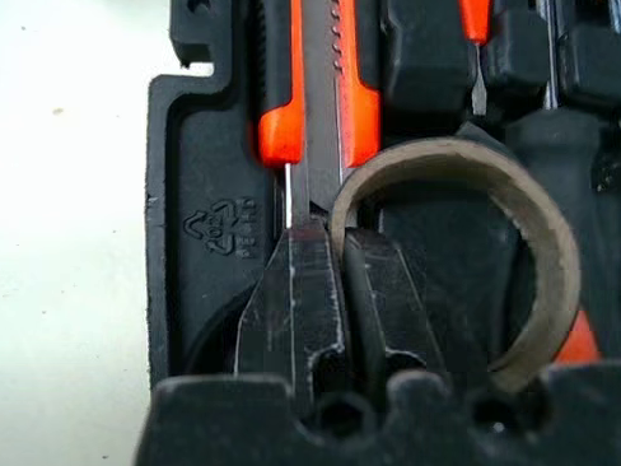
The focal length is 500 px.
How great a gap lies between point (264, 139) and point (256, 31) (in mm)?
27

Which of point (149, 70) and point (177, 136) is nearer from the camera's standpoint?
point (177, 136)

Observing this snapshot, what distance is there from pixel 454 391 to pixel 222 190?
0.220ft

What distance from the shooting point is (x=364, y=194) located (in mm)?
120

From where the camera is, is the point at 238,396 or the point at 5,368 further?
the point at 5,368

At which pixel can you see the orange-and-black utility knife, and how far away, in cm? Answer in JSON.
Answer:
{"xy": [316, 52], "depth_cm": 12.1}

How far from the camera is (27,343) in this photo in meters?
0.120

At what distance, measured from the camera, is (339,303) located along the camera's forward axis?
79 millimetres

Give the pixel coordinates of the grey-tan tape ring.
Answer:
[533,218]

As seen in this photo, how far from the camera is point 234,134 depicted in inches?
4.53

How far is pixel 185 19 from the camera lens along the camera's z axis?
0.359 feet

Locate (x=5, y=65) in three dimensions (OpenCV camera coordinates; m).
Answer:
(-0.080, -0.044, 0.130)

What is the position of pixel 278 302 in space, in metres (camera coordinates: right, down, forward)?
(-0.005, 0.011, 0.084)

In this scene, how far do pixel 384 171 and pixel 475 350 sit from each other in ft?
0.183

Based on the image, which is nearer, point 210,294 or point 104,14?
point 210,294

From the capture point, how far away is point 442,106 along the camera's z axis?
0.126 m

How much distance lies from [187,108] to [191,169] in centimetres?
1.3

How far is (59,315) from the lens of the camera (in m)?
0.122

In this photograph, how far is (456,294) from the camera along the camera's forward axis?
11.8cm
